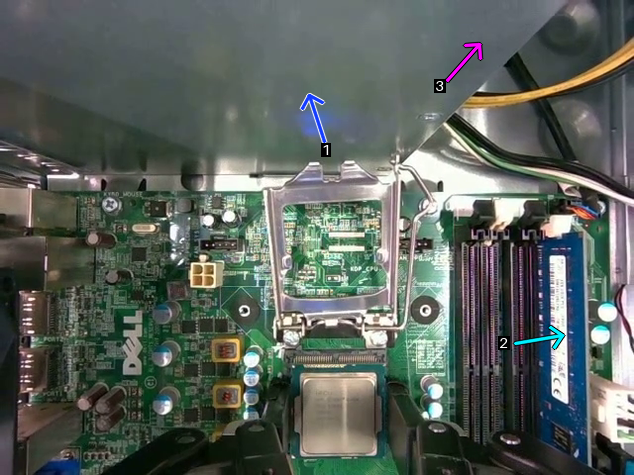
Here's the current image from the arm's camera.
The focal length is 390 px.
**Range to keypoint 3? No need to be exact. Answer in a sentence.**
It's roughly 6 centimetres from the lens.

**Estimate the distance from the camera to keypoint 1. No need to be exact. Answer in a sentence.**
The depth is 9 centimetres.

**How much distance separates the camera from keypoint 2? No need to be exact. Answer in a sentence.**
Its depth is about 14 centimetres.

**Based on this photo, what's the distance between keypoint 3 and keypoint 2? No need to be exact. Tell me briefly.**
Roughly 12 centimetres in a straight line.

